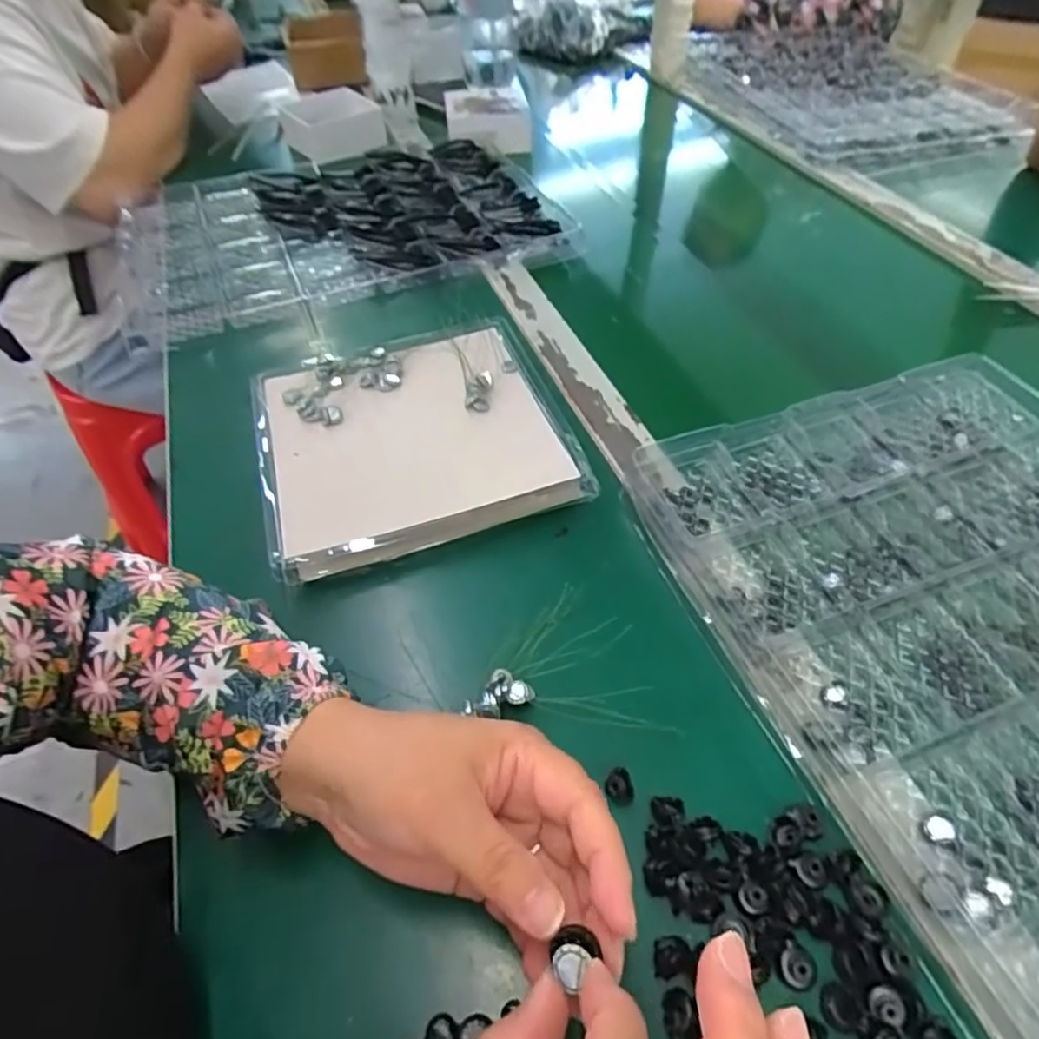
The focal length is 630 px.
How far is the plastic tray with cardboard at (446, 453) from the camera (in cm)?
45.5
